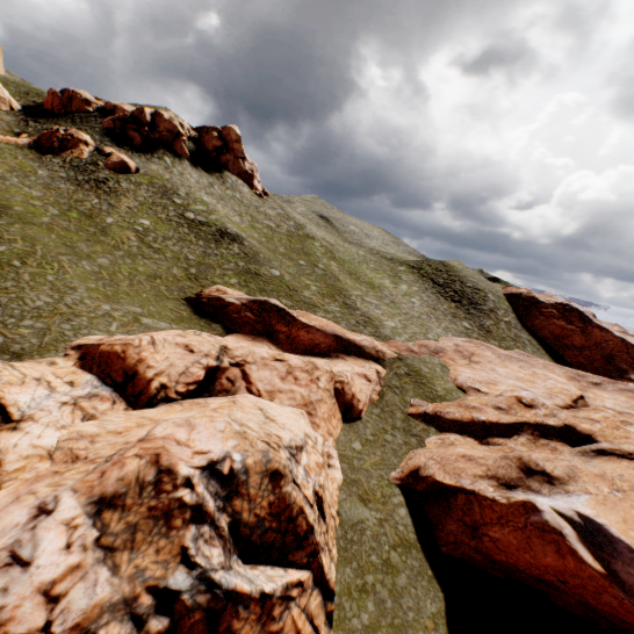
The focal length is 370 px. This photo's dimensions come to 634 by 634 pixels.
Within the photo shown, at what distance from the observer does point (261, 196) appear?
61.8 meters

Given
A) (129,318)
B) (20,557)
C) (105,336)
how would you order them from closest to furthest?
(20,557), (105,336), (129,318)

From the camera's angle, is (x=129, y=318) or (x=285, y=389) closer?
(x=285, y=389)

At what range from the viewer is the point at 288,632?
1263 cm

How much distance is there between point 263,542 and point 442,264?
187ft

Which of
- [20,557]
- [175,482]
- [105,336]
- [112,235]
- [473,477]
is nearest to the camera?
[20,557]

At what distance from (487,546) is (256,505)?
1275cm

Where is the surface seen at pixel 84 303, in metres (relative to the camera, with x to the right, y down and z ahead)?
(-16.04, -0.91, 25.97)

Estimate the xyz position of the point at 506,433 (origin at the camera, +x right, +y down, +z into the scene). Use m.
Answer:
(13.99, 8.60, 27.02)

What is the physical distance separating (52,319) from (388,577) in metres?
24.0

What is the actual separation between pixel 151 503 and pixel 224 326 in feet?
65.5

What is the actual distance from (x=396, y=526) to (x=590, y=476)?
35.8 ft

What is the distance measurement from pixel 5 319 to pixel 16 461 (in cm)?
1139

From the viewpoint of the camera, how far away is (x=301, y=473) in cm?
1582

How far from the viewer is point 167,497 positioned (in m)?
12.3

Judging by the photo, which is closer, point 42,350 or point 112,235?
point 42,350

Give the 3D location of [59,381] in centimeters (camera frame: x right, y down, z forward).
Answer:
(-1285, 323, 1883)

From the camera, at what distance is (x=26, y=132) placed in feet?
155

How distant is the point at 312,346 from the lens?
102ft

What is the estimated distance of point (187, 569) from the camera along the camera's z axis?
36.6 ft

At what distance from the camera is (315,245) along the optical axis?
2135 inches

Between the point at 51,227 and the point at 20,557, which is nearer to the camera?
the point at 20,557

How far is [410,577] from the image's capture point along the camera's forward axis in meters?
18.0
